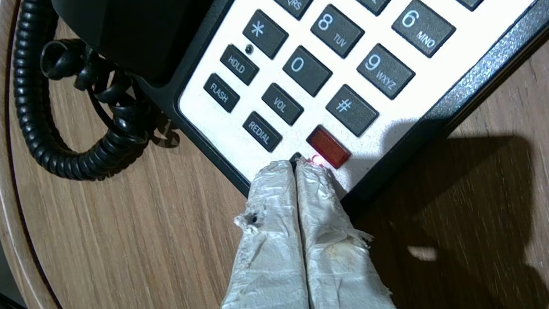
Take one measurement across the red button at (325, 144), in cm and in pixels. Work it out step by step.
True size ≈ 1.5 cm
Edge pixels: (312, 132), (344, 162)
Size in pixels = √((344 - 312)² + (162 - 132)²) = 44 px
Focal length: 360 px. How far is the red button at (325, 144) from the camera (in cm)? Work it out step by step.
Distance = focal length · true size / size in pixels = 360 · 1.5 / 44 = 12.3 cm
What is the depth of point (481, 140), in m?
0.133
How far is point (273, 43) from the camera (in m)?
0.128
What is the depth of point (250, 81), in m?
0.135
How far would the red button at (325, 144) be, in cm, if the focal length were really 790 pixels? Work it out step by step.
Distance = focal length · true size / size in pixels = 790 · 1.5 / 44 = 26.9 cm
